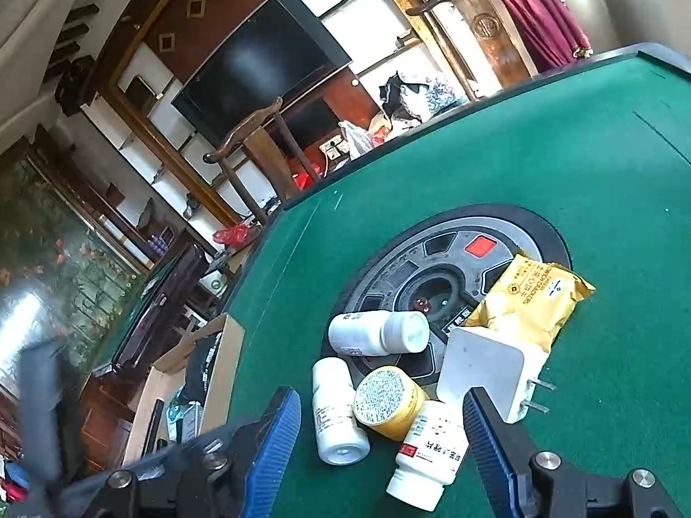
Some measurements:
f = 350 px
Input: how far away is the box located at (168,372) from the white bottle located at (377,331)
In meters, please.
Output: 0.443 meters
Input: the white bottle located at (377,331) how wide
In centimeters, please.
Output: 3.3 centimeters
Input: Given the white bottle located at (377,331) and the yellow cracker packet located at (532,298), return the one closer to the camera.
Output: the yellow cracker packet
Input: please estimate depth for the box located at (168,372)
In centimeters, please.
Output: 49.3 centimeters
